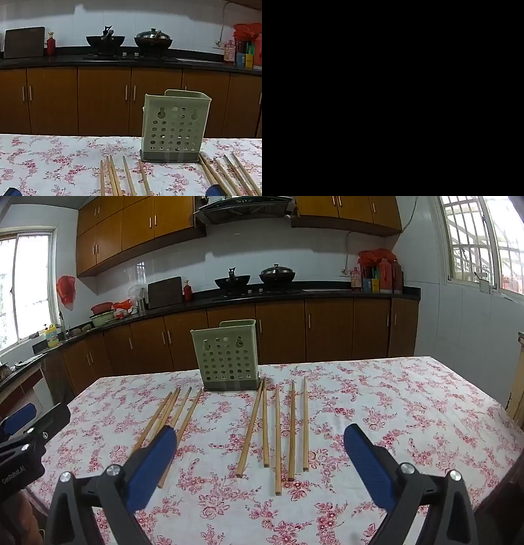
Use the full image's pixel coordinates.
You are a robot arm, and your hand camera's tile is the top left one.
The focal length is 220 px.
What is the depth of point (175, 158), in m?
0.446
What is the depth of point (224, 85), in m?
1.541
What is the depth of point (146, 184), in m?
0.372
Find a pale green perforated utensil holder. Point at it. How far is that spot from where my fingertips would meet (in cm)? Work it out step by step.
Where the fingertips would meet: pixel (113, 182), depth ≈ 13.1 cm
Pale green perforated utensil holder: pixel (174, 125), depth ≈ 41.9 cm
Ahead = object depth − fingertip depth = 41.9 − 13.1 = 28.8 cm
Right of the fingertips ≈ 11.7 cm
Down from the fingertips ≈ -3.5 cm
Straight-line distance = √(ahead² + right² + down²) = √(28.8² + 11.7² + (-3.5)²) = 31.3 cm
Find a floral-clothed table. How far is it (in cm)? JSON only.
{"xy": [44, 179], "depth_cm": 37.4}
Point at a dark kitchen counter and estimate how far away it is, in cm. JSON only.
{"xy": [115, 60], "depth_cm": 148.8}
